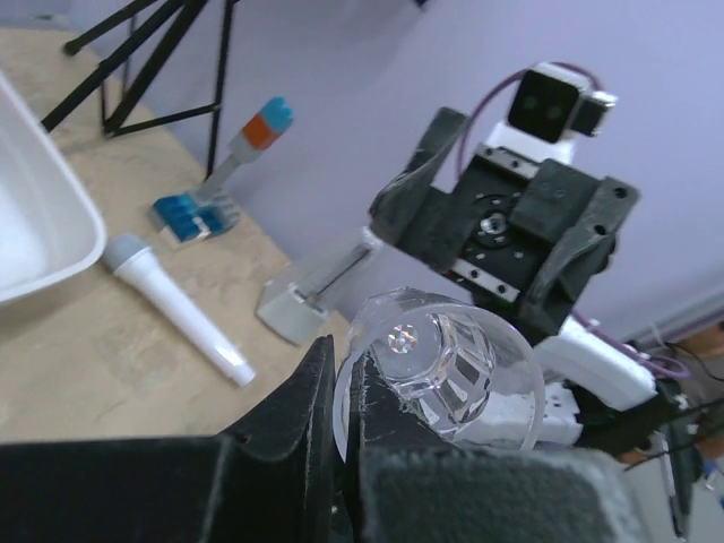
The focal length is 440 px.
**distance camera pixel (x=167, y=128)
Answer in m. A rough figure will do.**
0.75 m

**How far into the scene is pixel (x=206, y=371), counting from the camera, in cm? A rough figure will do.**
54 cm

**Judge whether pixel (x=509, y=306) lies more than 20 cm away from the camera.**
yes

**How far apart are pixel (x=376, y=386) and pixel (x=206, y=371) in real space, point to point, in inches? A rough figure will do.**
20 in

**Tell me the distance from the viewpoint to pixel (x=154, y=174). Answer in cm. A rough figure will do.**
66 cm

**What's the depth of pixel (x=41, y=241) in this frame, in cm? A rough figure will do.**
46 cm

